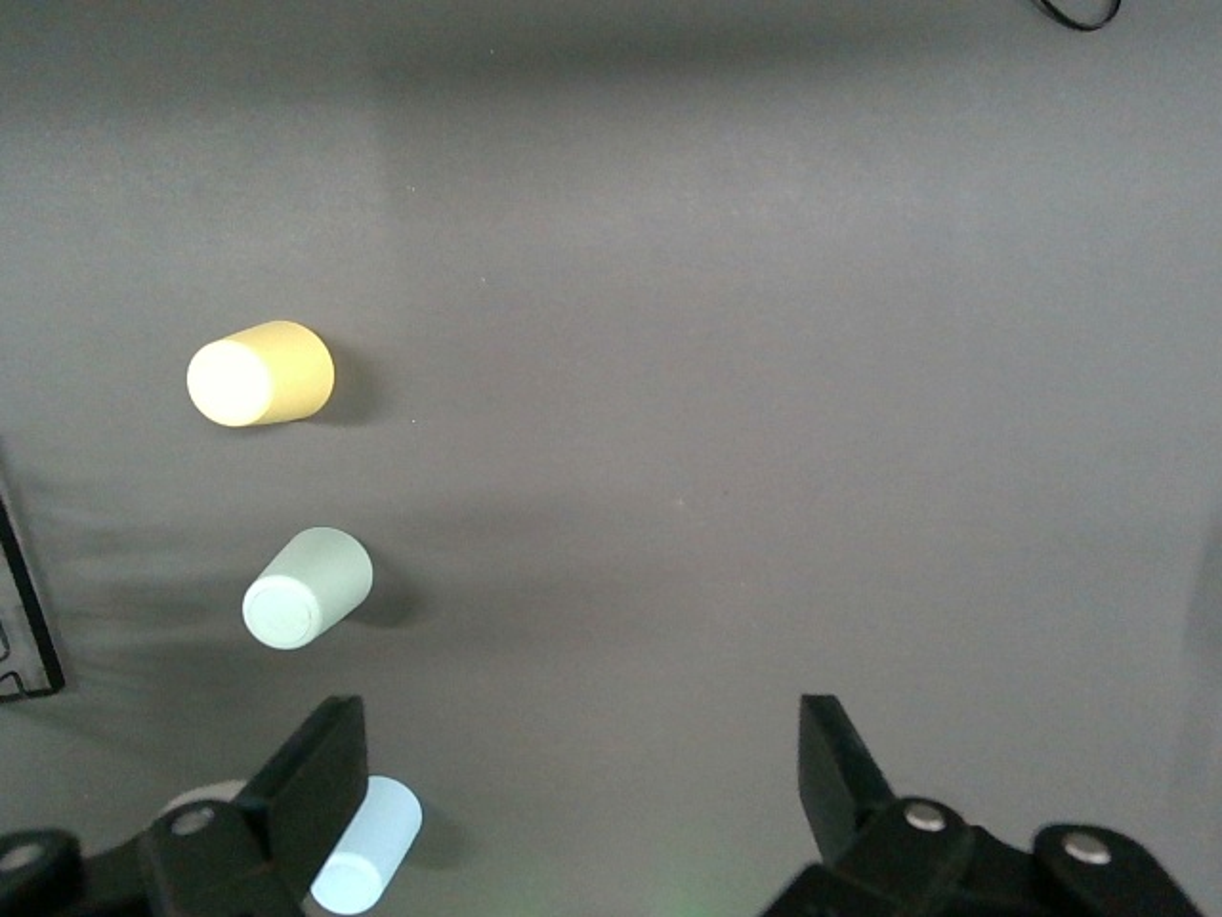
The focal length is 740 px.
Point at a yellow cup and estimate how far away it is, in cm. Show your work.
Position in the image: (270, 373)
Edges: (187, 384), (333, 363)
Apparent size = √((333 − 187)² + (384 − 363)²) = 148 px
Real size ≈ 10.3 cm
Depth = focal length × real size ÷ apparent size = 740 × 10.3 ÷ 148 = 51.5 cm
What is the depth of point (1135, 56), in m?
0.51
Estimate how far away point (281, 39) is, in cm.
51.1
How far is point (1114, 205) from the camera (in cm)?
53.7
